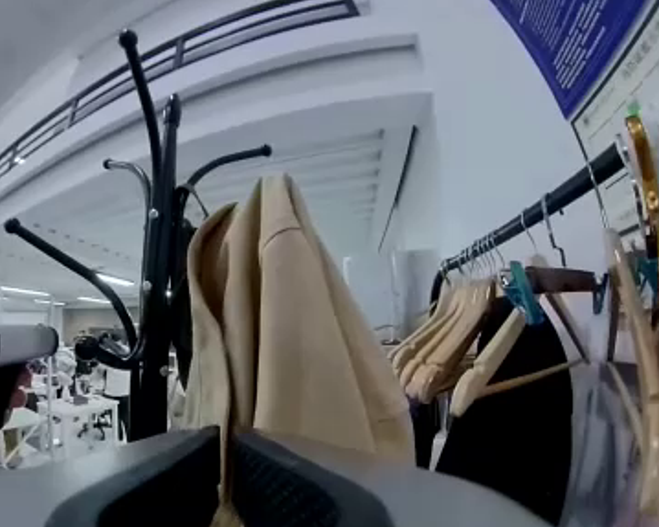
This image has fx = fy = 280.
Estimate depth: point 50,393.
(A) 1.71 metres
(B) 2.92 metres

(A) 1.71 metres

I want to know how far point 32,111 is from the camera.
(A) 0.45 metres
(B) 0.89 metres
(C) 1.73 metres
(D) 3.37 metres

(C) 1.73 metres

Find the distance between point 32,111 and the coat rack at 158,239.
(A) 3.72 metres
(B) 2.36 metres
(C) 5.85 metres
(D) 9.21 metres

(A) 3.72 metres

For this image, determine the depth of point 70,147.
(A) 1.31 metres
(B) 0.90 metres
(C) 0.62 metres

(A) 1.31 metres

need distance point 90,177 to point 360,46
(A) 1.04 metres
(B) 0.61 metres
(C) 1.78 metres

(C) 1.78 metres

